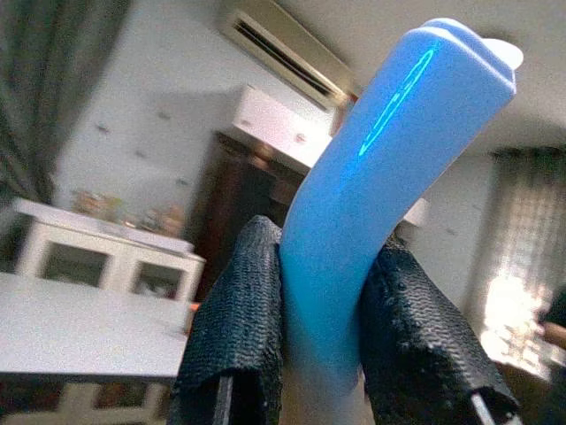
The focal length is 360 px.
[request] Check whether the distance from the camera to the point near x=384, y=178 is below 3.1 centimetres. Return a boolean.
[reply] False
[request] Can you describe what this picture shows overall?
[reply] A smooth light blue object is held upright between two dark, textured gripper fingers. Behind it is a blurry indoor room with a white table, a white cabinet with small items on top, and curtains. An air conditioner is mounted high on the wall.
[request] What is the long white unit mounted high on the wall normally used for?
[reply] It is an air conditioner, used to cool the room.
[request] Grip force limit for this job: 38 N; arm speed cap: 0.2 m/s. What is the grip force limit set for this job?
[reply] 38 N
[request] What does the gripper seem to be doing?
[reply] Holding up a blue object
